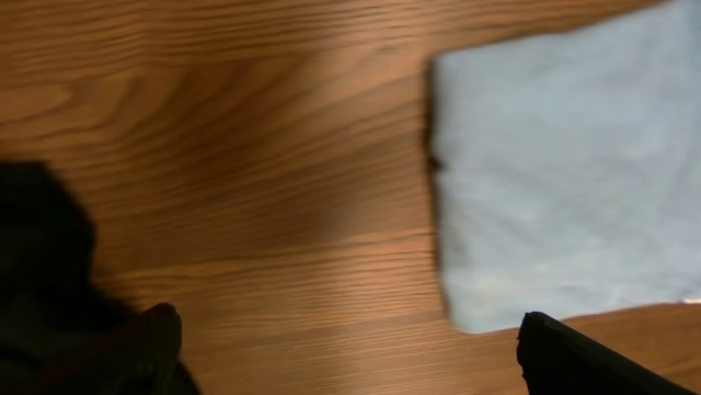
Question: how much left or right till im lined up with the black garment at pixel (71, 319)
Answer: 17.3 centimeters left.

Question: So how far away from us is the black garment at pixel (71, 319) in this picture?
Answer: Around 21.7 centimeters.

